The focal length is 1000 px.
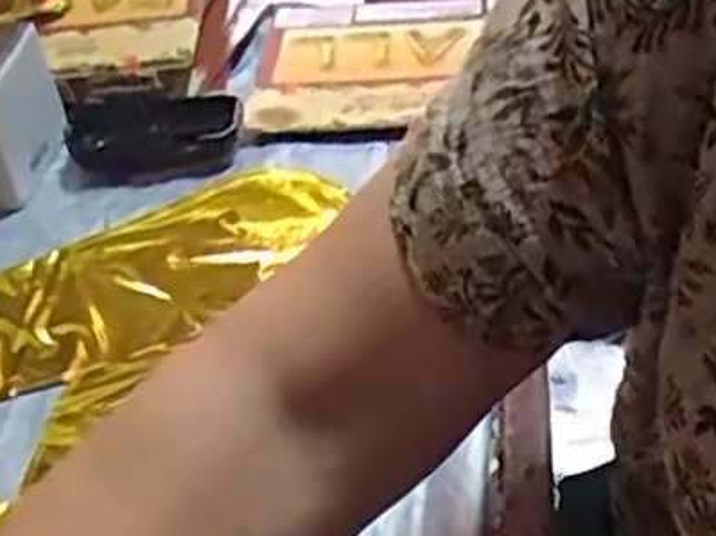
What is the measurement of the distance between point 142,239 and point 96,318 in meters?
0.066

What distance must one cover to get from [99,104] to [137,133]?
0.111 feet

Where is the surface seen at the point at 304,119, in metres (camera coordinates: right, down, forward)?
(-0.035, -0.097, 0.660)

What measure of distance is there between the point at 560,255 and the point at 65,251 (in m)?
0.376

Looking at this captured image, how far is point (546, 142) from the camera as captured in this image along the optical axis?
0.269m

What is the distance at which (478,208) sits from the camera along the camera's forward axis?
27.6cm

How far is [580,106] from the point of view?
263 mm

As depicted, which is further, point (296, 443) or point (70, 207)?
point (70, 207)

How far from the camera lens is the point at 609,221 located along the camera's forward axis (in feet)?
0.903

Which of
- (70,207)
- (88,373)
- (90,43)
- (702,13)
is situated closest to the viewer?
(702,13)

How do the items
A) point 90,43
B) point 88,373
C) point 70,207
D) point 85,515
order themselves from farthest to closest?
1. point 90,43
2. point 70,207
3. point 88,373
4. point 85,515

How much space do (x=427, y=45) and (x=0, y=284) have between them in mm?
337

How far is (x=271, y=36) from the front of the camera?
753 millimetres

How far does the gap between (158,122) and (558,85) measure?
0.442 m

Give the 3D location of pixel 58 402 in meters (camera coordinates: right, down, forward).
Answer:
(-0.148, 0.067, 0.492)

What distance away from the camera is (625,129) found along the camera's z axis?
263 millimetres

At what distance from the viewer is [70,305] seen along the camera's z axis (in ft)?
1.803

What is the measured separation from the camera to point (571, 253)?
27.9 cm

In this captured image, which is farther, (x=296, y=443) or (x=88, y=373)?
(x=88, y=373)

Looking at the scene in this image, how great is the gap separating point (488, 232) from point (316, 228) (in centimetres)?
31.6

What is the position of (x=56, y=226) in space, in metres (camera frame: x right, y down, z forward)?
(-0.182, -0.025, 0.605)

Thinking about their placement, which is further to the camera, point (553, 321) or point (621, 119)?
point (553, 321)

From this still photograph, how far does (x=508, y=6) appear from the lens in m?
0.285
